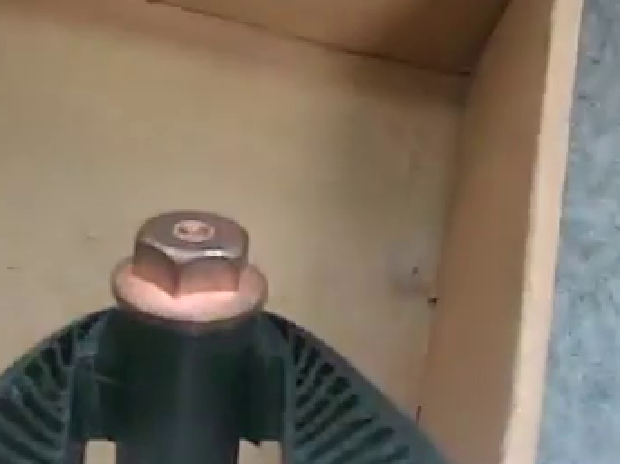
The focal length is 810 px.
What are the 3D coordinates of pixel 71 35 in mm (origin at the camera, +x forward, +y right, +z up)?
(236, -70, 58)

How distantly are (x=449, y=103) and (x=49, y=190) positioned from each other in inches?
4.55

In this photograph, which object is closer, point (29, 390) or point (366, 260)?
point (29, 390)

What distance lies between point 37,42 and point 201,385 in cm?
15.8

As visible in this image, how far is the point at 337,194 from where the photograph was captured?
0.225 m

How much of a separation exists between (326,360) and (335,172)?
0.389 ft

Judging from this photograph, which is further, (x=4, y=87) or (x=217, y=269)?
(x=4, y=87)

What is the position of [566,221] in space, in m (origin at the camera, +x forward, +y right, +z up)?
(0.224, 0.070, 0.003)

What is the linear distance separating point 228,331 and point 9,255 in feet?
0.396

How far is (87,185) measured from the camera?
0.220m

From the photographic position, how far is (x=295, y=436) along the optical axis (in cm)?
10.0

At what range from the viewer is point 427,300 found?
0.215 m

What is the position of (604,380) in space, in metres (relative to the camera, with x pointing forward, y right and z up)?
(0.209, 0.073, -0.037)

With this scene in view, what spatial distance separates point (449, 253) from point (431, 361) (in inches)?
1.13

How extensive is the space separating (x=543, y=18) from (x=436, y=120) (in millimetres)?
62

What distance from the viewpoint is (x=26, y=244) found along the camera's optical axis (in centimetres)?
21.2

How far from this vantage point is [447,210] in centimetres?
22.5

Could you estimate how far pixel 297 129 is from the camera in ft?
0.756

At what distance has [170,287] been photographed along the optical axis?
0.109 meters

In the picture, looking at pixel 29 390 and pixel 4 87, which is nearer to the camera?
pixel 29 390

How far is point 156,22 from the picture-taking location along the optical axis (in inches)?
9.43
